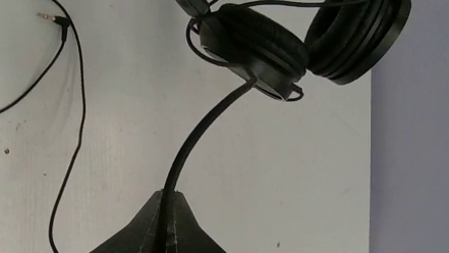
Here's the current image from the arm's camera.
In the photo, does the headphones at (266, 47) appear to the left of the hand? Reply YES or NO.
NO
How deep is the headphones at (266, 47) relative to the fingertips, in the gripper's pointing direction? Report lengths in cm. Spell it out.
eleven centimetres
